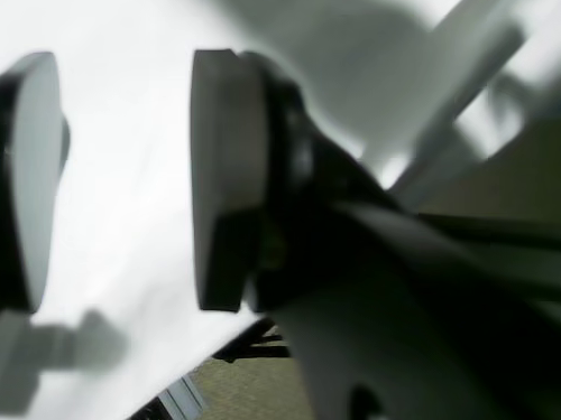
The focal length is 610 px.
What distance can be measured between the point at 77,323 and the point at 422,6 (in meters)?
0.173

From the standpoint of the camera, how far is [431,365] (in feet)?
0.221

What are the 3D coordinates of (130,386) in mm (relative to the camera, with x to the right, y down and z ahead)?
(-46, 54, 187)

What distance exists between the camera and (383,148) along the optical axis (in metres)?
0.236

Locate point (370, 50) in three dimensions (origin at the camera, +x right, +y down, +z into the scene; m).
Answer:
(0.032, -0.059, 0.231)

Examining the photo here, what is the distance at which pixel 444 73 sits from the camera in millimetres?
251

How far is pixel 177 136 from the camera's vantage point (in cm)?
19.1

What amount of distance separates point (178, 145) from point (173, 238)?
3.0 centimetres

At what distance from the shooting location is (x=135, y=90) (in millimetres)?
181

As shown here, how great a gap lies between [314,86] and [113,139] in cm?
7.6

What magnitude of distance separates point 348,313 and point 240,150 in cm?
2.7

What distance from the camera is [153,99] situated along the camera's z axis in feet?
0.607

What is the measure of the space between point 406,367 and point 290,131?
3.4 centimetres

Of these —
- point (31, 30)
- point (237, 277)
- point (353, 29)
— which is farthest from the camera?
point (353, 29)

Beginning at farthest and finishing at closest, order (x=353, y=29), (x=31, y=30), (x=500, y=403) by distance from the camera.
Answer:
(x=353, y=29)
(x=31, y=30)
(x=500, y=403)

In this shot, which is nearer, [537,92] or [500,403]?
[500,403]

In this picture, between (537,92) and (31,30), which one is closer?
(31,30)

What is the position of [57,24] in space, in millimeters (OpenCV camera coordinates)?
(-65, -55, 167)

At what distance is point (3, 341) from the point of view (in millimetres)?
164

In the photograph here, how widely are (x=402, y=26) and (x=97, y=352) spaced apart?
161mm

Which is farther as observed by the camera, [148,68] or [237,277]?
[148,68]

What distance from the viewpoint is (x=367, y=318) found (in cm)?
7.8

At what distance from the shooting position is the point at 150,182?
187 mm
